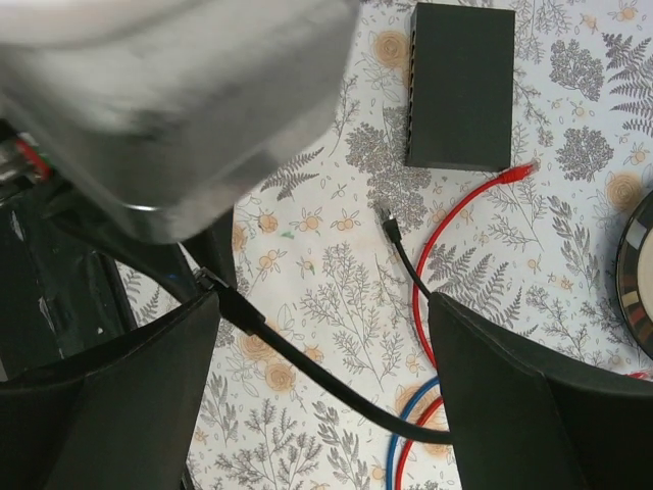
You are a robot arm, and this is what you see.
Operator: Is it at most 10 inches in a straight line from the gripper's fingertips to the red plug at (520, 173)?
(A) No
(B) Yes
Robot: (A) No
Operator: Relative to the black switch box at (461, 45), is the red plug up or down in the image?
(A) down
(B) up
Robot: (A) down
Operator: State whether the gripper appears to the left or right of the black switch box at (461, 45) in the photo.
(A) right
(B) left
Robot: (B) left
